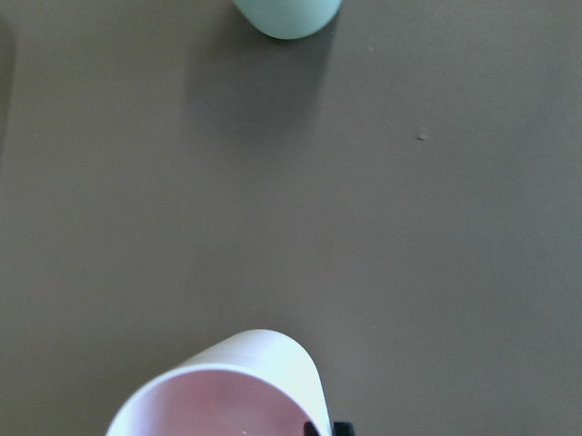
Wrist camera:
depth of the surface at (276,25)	8.5 inches
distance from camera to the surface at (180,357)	9.0 inches
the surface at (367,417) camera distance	8.3 inches
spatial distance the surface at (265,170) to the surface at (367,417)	5.4 inches
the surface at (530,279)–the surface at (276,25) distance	7.0 inches
